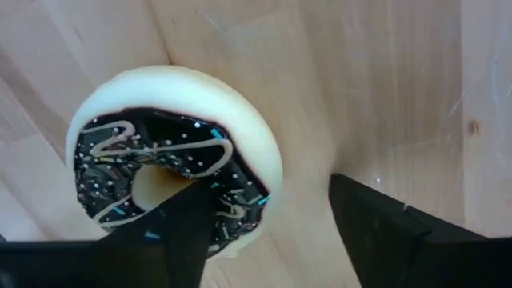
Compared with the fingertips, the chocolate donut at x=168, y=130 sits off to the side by 3.7 cm to the left.
